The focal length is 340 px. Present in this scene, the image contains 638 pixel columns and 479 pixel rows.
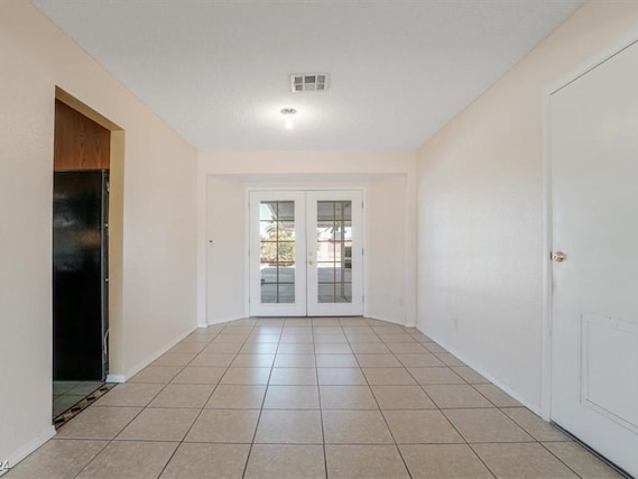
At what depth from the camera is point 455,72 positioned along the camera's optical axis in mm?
2688

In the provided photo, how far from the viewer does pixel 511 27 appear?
7.08ft

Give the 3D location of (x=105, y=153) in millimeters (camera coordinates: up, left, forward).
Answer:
(751, 1855, 2886)

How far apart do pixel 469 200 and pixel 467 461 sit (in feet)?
7.29

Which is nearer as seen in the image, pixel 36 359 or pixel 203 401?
pixel 36 359

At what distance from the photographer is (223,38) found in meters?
2.18

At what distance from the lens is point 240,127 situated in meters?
3.78

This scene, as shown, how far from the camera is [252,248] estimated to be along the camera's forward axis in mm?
5389

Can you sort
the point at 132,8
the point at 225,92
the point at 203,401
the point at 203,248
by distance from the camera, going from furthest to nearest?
the point at 203,248
the point at 225,92
the point at 203,401
the point at 132,8

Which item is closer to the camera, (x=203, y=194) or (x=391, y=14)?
(x=391, y=14)

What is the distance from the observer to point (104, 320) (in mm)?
2819

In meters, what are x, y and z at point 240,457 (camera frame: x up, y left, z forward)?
(-1.19, 0.43, 1.85)

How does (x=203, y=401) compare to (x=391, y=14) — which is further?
(x=203, y=401)

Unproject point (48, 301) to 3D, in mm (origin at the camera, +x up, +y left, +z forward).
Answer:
(-374, 1642, 2000)

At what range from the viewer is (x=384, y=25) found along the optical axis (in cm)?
210

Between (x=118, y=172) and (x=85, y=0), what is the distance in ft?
4.34

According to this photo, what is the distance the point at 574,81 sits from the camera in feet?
6.77

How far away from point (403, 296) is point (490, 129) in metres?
2.66

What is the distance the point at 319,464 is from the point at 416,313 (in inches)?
129

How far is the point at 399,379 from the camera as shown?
9.67ft

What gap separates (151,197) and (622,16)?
11.8ft

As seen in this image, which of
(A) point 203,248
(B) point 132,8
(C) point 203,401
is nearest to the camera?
(B) point 132,8

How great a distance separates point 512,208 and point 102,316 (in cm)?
342
